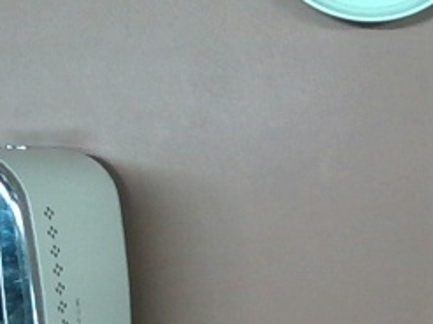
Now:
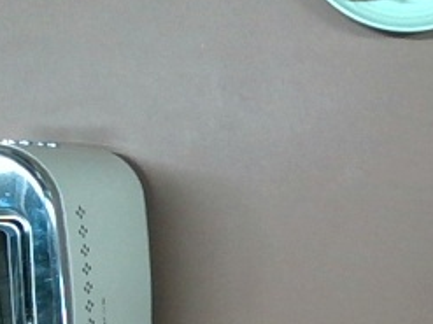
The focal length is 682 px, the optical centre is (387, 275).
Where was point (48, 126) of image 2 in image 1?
[19, 130]
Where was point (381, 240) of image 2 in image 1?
[358, 232]
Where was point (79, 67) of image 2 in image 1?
[49, 69]
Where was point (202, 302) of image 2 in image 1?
[182, 301]
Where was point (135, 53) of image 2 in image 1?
[104, 53]
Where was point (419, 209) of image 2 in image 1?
[396, 199]
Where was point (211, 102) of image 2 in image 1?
[182, 100]
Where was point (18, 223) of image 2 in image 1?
out of view
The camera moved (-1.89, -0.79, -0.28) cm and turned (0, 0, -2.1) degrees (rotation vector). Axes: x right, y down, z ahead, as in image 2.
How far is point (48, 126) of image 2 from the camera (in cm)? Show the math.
Match in image 1: (19, 130)
Lens distortion: too large to triangulate
Depth ≈ 60.0 cm
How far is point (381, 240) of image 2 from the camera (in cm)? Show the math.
Match in image 1: (358, 232)
Lens distortion: small
Without the rotation = (358, 232) rotated by (0, 0, 2.1) degrees = (360, 231)
Disparity in x = 360 − 381 = -21 px
Pixels from centre = 360 − 387 = -27 px
Depth = (focal length × move right − pixels from centre × move ahead) / disparity = (682 × (-1.89) − (-27) × (-0.28)) / (-21) = (-1288.98 − 7.56) / (-21) = -1296.54 / (-21) = 61.7 cm
